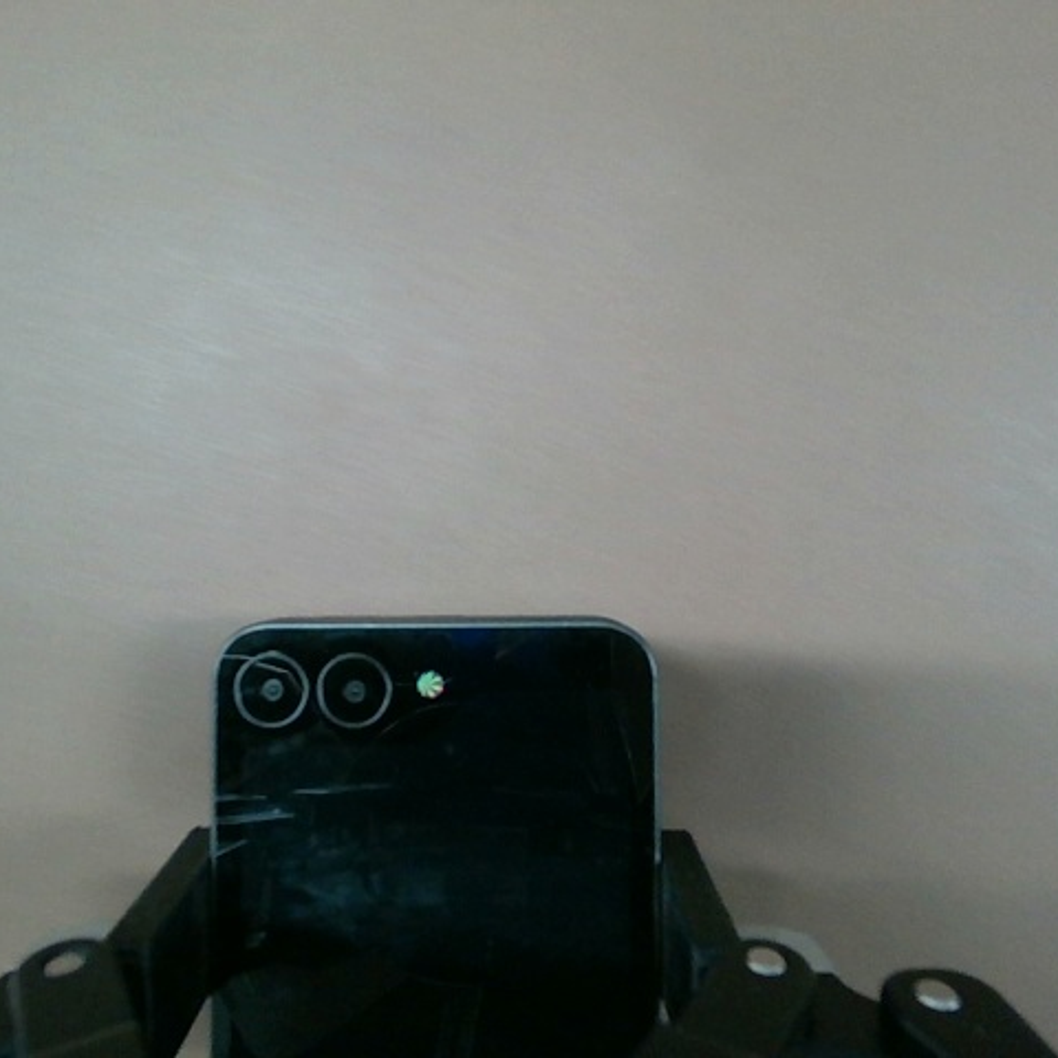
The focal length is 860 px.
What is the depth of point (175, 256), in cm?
16.6
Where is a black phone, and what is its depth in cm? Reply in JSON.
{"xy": [435, 816], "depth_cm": 13.2}
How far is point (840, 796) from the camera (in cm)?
17.0
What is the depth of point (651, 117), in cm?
16.8
